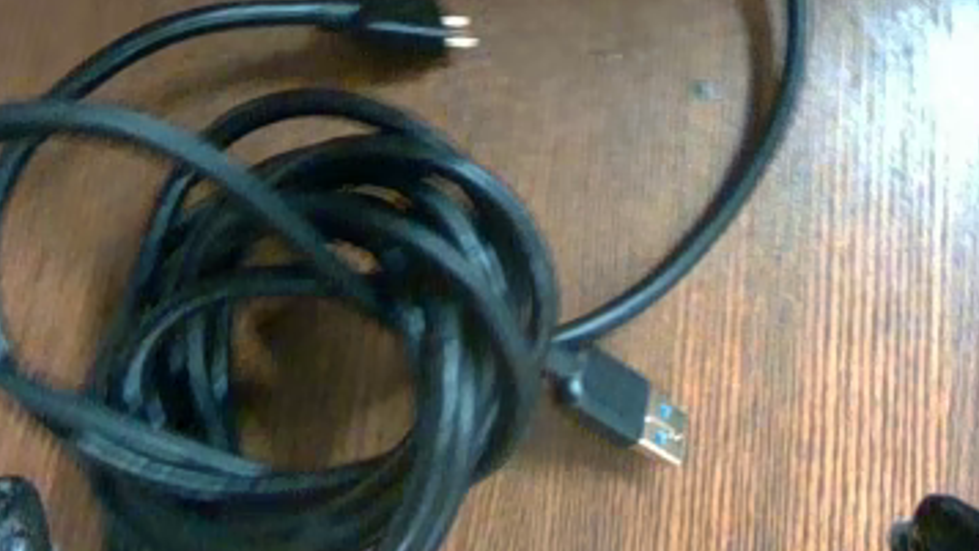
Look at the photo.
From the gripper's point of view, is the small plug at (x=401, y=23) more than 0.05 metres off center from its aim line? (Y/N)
N
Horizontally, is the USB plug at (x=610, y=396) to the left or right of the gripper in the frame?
right
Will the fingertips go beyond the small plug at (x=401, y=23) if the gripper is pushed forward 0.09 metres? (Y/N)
N
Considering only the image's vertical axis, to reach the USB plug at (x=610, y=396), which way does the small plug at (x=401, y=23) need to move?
down
